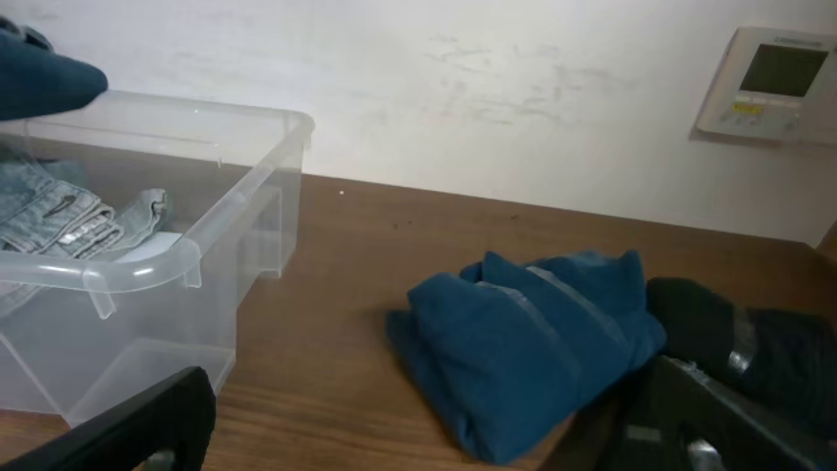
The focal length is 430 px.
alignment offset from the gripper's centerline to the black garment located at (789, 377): right by 0.286 metres; down by 0.163 metres
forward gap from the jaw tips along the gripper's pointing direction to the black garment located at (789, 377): 0.178 metres
